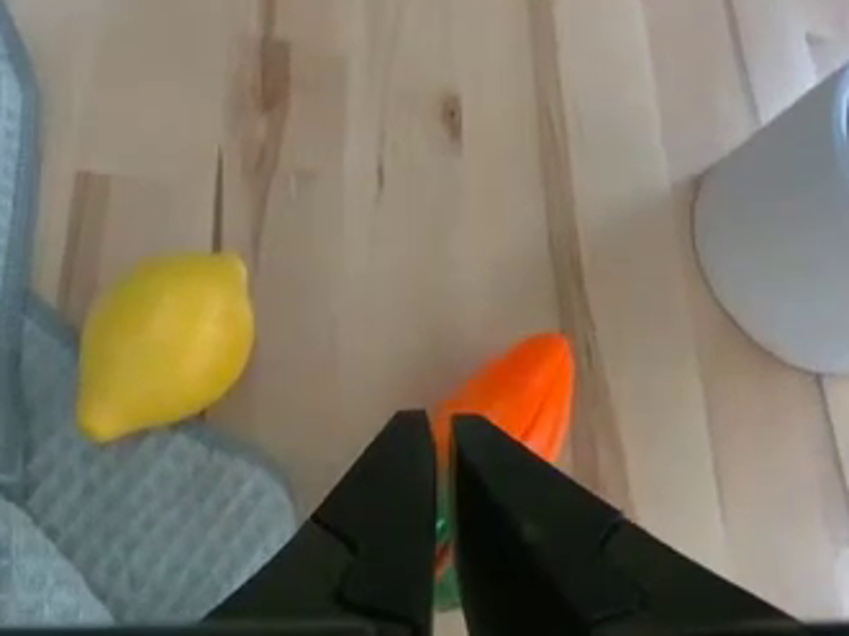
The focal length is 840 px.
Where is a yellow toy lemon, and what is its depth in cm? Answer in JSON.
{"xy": [170, 319], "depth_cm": 21.6}
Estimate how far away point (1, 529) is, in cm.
17.9
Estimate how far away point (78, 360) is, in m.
0.22
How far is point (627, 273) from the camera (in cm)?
30.8
